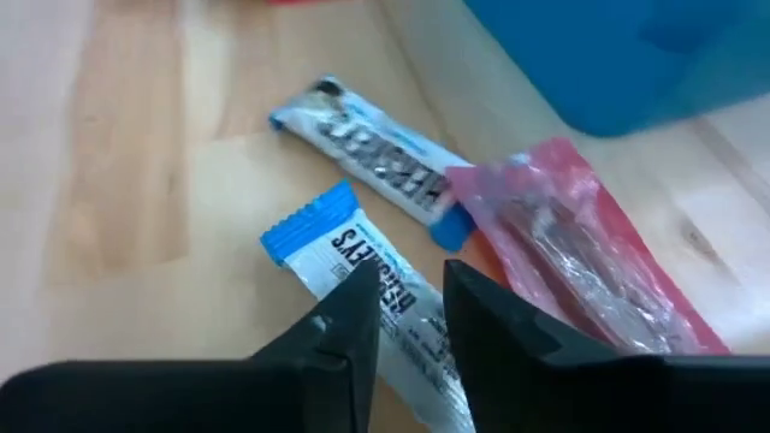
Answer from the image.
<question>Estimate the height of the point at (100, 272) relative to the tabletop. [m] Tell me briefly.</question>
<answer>Relative to the tabletop, the height of the point at (100, 272) is 0.000 metres.</answer>
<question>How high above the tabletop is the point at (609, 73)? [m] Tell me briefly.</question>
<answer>Relative to the tabletop, the height of the point at (609, 73) is 0.032 metres.</answer>
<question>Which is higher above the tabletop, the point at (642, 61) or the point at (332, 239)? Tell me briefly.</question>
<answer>The one that's higher is the point at (642, 61).</answer>
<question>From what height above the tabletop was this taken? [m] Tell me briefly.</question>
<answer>The lens's height over the tabletop is 0.117 metres.</answer>
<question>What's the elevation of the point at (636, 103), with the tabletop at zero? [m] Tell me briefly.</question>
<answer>Measured up from the tabletop, the point at (636, 103) is at 0.020 metres.</answer>
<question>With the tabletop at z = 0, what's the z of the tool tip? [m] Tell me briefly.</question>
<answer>To bring its tips level with the tabletop, the hand must descend 0.016 metres.</answer>
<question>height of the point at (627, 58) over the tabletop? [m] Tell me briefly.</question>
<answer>The point at (627, 58) is 0.040 metres above the tabletop.</answer>
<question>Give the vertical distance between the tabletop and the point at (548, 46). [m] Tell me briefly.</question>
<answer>Measured up from the tabletop, the point at (548, 46) is at 0.022 metres.</answer>
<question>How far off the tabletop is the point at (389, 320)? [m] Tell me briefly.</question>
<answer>The point at (389, 320) is 0.016 metres above the tabletop.</answer>
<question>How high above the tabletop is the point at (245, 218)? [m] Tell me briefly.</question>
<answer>Measured up from the tabletop, the point at (245, 218) is at 0.000 metres.</answer>
